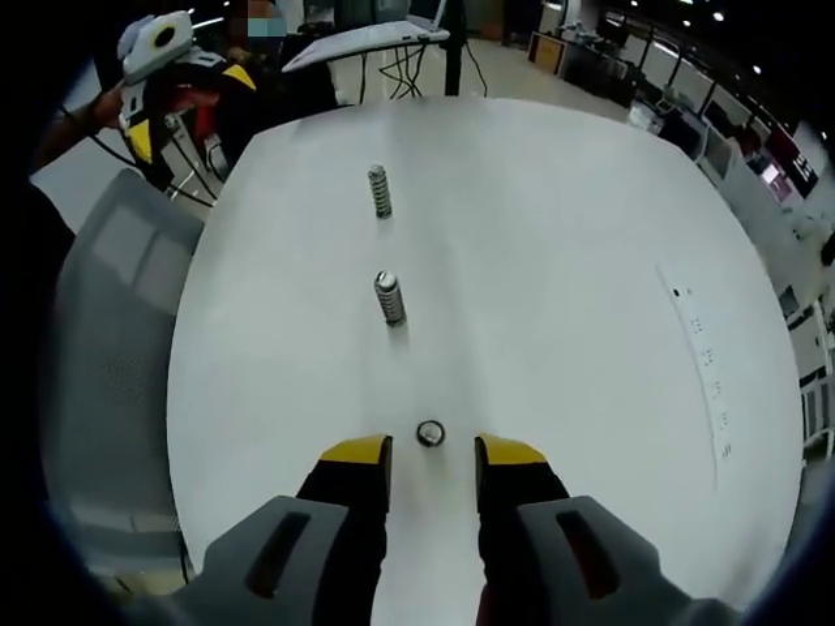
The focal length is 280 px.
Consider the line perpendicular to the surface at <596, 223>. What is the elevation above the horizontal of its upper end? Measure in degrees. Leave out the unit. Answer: 90
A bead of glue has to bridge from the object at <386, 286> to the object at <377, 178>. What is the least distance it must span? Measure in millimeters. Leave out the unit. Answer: 107
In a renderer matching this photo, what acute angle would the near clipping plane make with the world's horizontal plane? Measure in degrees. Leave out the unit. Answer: 26
